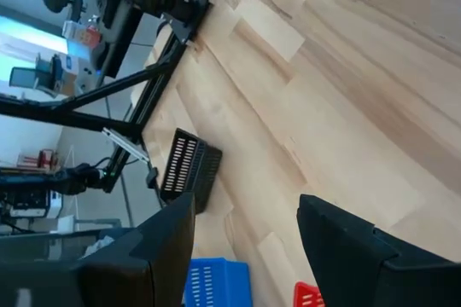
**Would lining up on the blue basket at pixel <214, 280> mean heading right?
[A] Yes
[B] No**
[B] No

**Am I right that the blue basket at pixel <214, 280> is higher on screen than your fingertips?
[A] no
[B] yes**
[A] no

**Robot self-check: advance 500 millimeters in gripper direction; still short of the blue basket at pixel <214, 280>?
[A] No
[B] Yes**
[A] No

